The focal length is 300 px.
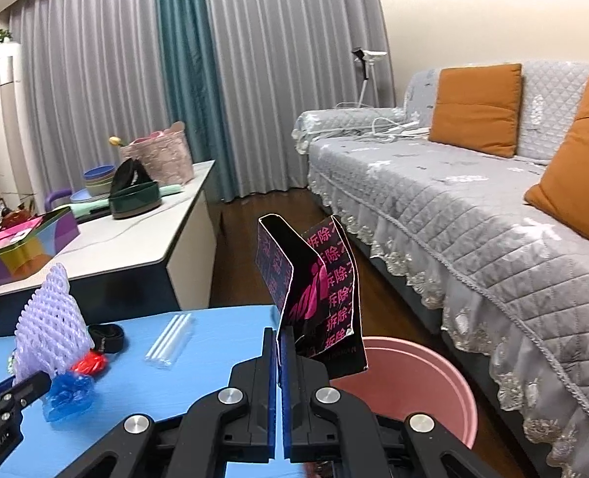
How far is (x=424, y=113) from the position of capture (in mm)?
1501

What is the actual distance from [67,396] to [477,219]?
672 mm

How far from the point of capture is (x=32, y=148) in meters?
1.535

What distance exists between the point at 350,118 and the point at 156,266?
5.070ft

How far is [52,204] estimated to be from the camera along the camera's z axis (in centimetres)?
78.3

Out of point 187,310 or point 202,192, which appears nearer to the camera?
point 187,310

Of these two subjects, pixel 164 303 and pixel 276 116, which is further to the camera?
pixel 276 116

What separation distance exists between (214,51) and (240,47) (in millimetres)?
184

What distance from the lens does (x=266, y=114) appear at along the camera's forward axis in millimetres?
2060

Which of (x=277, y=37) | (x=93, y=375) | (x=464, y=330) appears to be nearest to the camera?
(x=93, y=375)

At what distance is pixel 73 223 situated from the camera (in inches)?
22.71

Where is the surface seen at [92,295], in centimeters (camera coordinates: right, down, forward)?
(-32.1, 8.5, 39.5)

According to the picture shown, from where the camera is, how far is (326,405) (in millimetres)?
72

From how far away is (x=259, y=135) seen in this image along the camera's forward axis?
2114 millimetres

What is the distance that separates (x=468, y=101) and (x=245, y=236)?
49.66 inches

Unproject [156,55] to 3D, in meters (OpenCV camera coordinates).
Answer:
(-0.962, -1.355, 1.720)

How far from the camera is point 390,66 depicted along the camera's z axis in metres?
2.008

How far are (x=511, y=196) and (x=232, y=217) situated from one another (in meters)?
1.593

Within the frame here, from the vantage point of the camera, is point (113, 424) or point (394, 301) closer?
point (113, 424)

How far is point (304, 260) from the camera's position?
0.139 metres

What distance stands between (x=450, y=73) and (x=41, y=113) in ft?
9.033

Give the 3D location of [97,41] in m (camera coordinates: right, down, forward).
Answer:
(-1.438, -1.556, 1.553)

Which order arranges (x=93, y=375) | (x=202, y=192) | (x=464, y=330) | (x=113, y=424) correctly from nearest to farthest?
1. (x=113, y=424)
2. (x=93, y=375)
3. (x=464, y=330)
4. (x=202, y=192)
